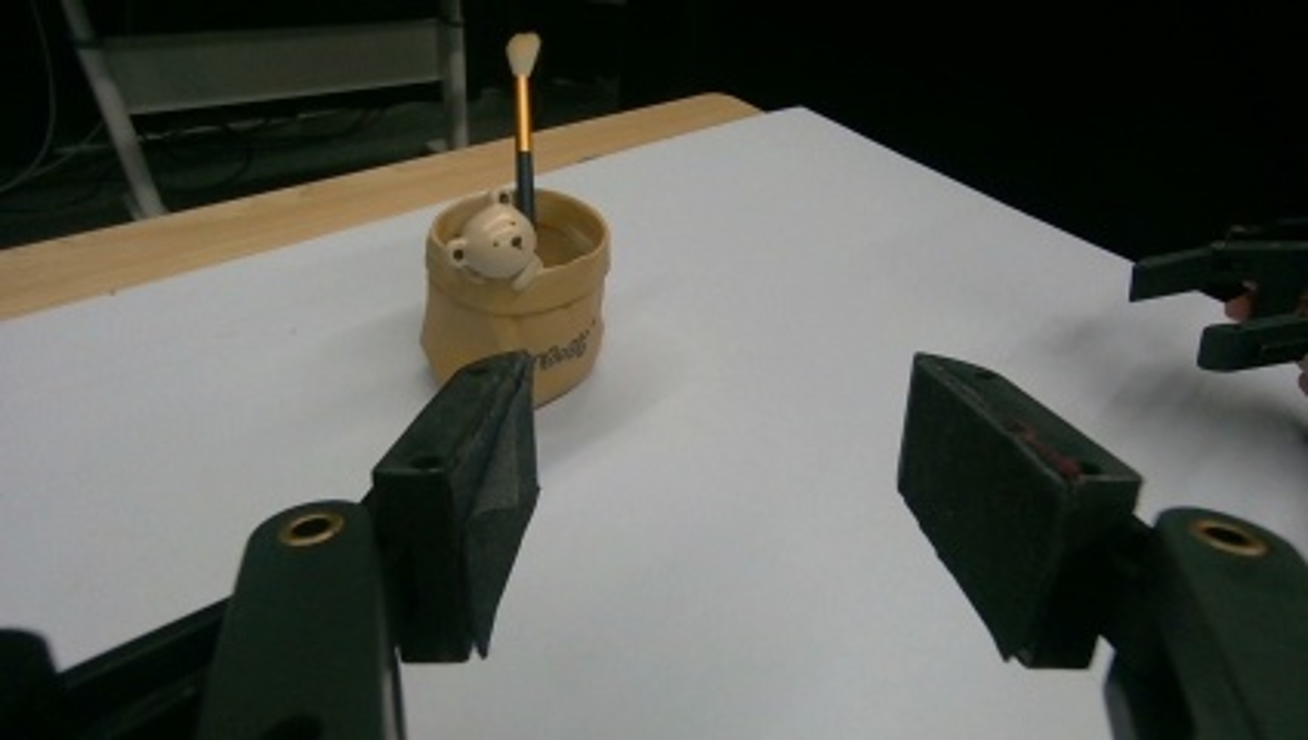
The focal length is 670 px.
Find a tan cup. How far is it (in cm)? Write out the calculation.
Location: (488, 319)
Edges: (431, 294), (600, 301)
Size in the image = sqrt((600 - 431)^2 + (301 - 294)^2) = 169 px
Real size ≈ 7.3 cm
Depth = focal length * real size / size in the image = 670 * 7.3 / 169 = 28.9 cm
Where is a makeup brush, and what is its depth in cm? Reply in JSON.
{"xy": [525, 44], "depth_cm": 30.3}
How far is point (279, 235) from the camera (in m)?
0.42
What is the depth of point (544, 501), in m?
0.28
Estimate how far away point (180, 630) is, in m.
0.06
